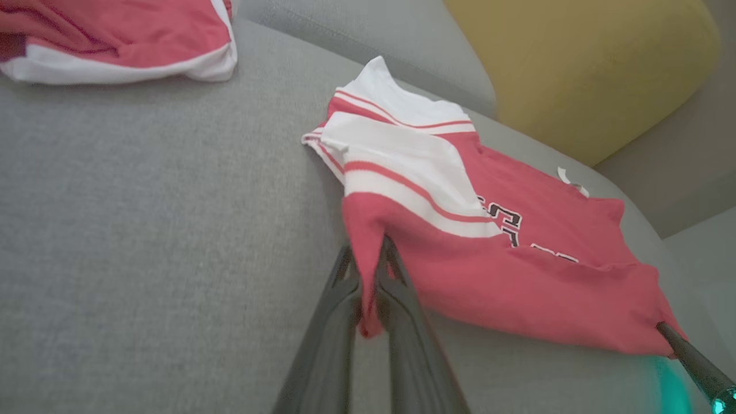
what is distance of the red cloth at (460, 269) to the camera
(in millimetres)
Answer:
Maybe 169 millimetres.
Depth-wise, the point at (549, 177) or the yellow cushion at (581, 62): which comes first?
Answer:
the point at (549, 177)
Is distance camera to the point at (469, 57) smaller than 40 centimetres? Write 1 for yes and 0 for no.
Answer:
0
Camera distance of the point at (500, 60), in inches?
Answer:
Roughly 28.3 inches from the viewpoint.
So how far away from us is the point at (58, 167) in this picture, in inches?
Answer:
About 5.3 inches.
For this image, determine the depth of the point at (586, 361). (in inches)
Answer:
Somewhere near 9.0 inches.
